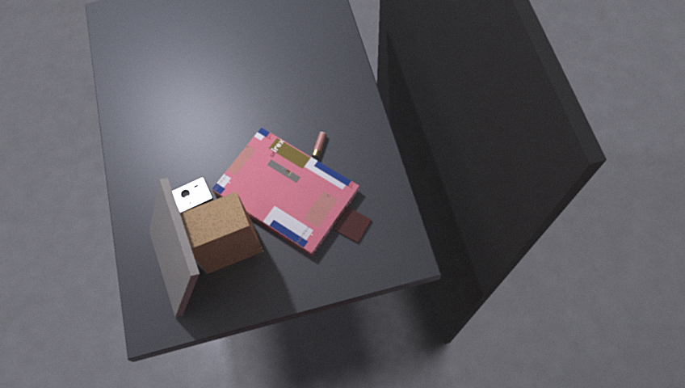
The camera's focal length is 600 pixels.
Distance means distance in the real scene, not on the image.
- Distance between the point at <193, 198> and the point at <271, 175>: 145 millimeters
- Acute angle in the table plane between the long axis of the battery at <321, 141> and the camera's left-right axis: 73 deg
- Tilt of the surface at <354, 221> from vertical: 90 deg
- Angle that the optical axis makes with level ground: 67 deg
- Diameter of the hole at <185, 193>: 18 millimeters
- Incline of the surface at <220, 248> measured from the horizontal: 90 deg
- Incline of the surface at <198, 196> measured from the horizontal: 0 deg
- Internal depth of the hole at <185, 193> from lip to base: 13 millimeters
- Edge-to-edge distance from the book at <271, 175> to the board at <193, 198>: 6 millimeters
